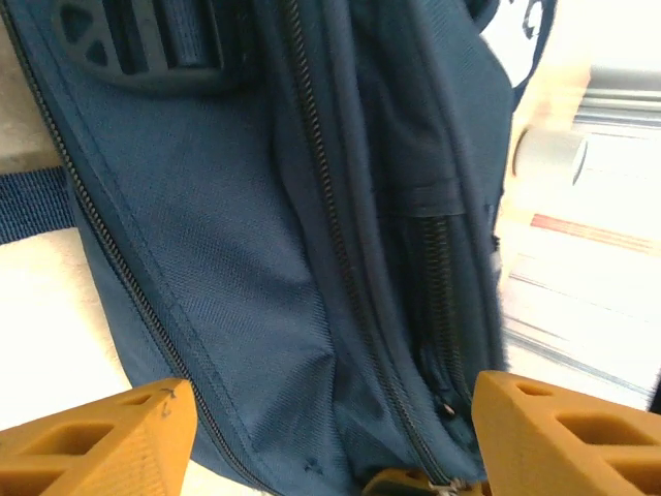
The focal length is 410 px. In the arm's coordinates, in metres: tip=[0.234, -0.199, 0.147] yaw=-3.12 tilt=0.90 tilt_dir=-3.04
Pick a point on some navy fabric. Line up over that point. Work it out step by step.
Navy fabric: at (35, 209)
Spot straight below the gripper: (196, 316)
Offset right in the image ≈ -0.015 m
Offset up in the image ≈ 0.024 m
Image right, in the arm's axes = (cos(yaw), sin(yaw)) = (cos(-3.12), sin(-3.12)) = (-1.000, -0.022)
Image up, in the arm's axes = (-sin(yaw), cos(yaw)) = (0.022, -1.000)
Move = offset right * image right + offset up * image up = -0.015 * (-1.000, -0.022) + 0.024 * (0.022, -1.000) = (0.016, -0.024) m
Goal = tip + move = (0.234, -0.199) + (0.016, -0.024) = (0.250, -0.223) m
Distance to move = sqrt(0.016^2 + (-0.024)^2) = 0.029 m
Lined up already (within 0.02 m)? 0.029 >= 0.02, so no
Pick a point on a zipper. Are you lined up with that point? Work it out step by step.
Zipper: at (157, 330)
Spot straight below the gripper: (196, 316)
Offset right in the image ≈ -0.009 m
Offset up in the image ≈ -0.003 m
Image right, in the arm's axes = (cos(yaw), sin(yaw)) = (cos(-3.12), sin(-3.12)) = (-1.000, -0.022)
Image up, in the arm's axes = (-sin(yaw), cos(yaw)) = (0.022, -1.000)
Move = offset right * image right + offset up * image up = -0.009 * (-1.000, -0.022) + (-0.003) * (0.022, -1.000) = (0.009, 0.003) m
Goal = tip + move = (0.234, -0.199) + (0.009, 0.003) = (0.243, -0.196) m
Distance to move = sqrt(0.009^2 + 0.003^2) = 0.009 m
Lined up (within 0.02 m)? 0.009 < 0.02, so yes
